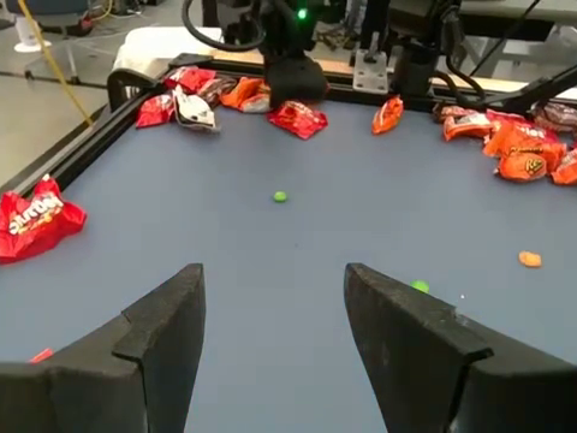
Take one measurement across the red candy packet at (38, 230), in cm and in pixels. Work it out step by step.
Actual size ≈ 4.8 cm
Endpoints: (25, 199), (46, 250)
Apparent size = √((46 − 25)² + (250 − 199)²) = 55 px
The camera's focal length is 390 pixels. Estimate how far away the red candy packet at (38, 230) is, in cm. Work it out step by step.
Distance = focal length × actual size / apparent size = 390 × 4.8 / 55 = 34.0 cm
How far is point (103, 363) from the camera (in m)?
0.058
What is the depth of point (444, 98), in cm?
55.7
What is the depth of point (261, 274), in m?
0.325
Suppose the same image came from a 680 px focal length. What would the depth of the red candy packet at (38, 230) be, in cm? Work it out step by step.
Distance = focal length × actual size / apparent size = 680 × 4.8 / 55 = 59.3 cm
